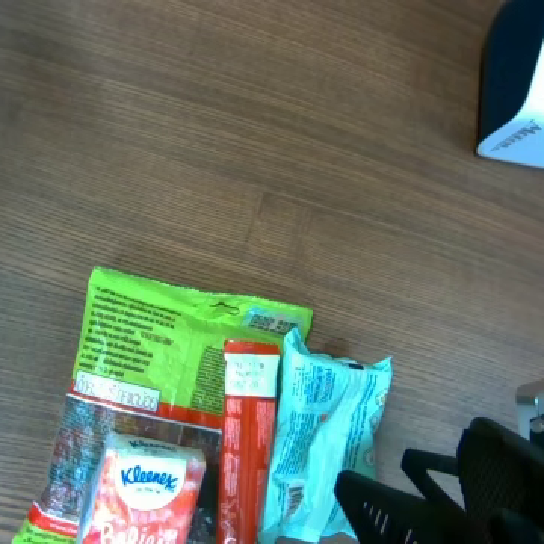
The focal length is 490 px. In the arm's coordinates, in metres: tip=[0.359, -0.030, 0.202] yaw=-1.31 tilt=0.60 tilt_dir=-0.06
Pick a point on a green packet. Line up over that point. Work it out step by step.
Green packet: at (157, 325)
Going straight down, the gripper lands at: (143, 366)
Error right in the picture ≈ 0.007 m
Error up in the picture ≈ 0.024 m
Picture right, in the arm's axes = (cos(yaw), sin(yaw)) = (cos(-1.31), sin(-1.31)) = (0.258, -0.966)
Picture up, in the arm's axes = (-sin(yaw), cos(yaw)) = (0.966, 0.258)
Move = error right * picture right + error up * picture up = 0.007 * (0.258, -0.966) + 0.024 * (0.966, 0.258) = (0.025, -0.001) m
Goal = tip + move = (0.359, -0.030) + (0.025, -0.001) = (0.384, -0.031) m
Length of the move = sqrt(0.025^2 + (-0.001)^2) = 0.025 m
Lined up before moving (within 0.02 m)? 0.025 >= 0.02, so no
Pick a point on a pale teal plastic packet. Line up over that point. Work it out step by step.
Pale teal plastic packet: at (334, 390)
Going straight down, the gripper lands at: (143, 366)
Error right in the picture ≈ 0.111 m
Error up in the picture ≈ -0.013 m
Picture right, in the arm's axes = (cos(yaw), sin(yaw)) = (cos(-1.31), sin(-1.31)) = (0.258, -0.966)
Picture up, in the arm's axes = (-sin(yaw), cos(yaw)) = (0.966, 0.258)
Move = error right * picture right + error up * picture up = 0.111 * (0.258, -0.966) + (-0.013) * (0.966, 0.258) = (0.016, -0.111) m
Goal = tip + move = (0.359, -0.030) + (0.016, -0.111) = (0.375, -0.141) m
Length of the move = sqrt(0.016^2 + (-0.111)^2) = 0.112 m
Lined up before moving (within 0.02 m)? 0.112 >= 0.02, so no
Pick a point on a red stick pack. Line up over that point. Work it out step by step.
Red stick pack: at (248, 408)
Going straight down, the gripper lands at: (143, 366)
Error right in the picture ≈ 0.060 m
Error up in the picture ≈ -0.023 m
Picture right, in the arm's axes = (cos(yaw), sin(yaw)) = (cos(-1.31), sin(-1.31)) = (0.258, -0.966)
Picture up, in the arm's axes = (-sin(yaw), cos(yaw)) = (0.966, 0.258)
Move = error right * picture right + error up * picture up = 0.060 * (0.258, -0.966) + (-0.023) * (0.966, 0.258) = (-0.007, -0.064) m
Goal = tip + move = (0.359, -0.030) + (-0.007, -0.064) = (0.352, -0.094) m
Length of the move = sqrt((-0.007)^2 + (-0.064)^2) = 0.064 m
Lined up before moving (within 0.02 m)? 0.064 >= 0.02, so no
